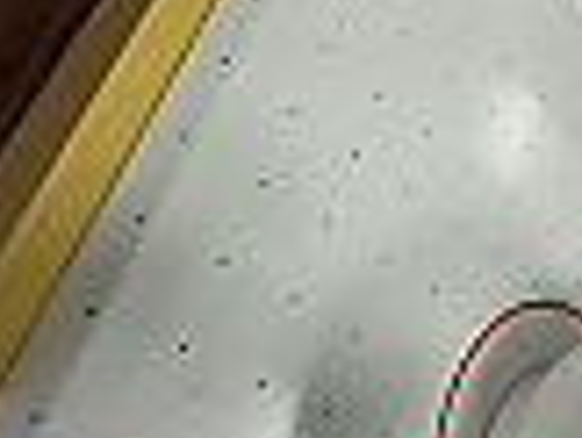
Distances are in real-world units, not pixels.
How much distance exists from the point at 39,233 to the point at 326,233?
8.3cm

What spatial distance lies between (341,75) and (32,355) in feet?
0.385

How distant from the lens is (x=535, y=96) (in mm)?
257

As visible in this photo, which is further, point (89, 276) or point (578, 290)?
point (578, 290)

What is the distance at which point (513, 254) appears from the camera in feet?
0.797

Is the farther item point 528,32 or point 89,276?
point 528,32

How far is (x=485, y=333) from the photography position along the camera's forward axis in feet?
0.763

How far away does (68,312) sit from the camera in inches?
6.55

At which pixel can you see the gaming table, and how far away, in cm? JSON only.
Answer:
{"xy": [391, 132], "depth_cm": 21.8}

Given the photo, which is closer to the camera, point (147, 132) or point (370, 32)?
point (147, 132)

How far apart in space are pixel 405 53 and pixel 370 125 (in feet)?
0.105

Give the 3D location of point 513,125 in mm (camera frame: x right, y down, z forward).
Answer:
(88, -37, 248)

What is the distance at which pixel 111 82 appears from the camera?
0.533ft

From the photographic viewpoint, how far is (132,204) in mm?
176

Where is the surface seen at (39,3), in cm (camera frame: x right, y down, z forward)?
(-32.9, -29.0, 93.2)

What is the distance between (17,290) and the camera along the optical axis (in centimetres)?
14.7

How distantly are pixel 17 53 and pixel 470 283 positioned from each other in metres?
0.834

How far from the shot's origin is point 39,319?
0.163 m
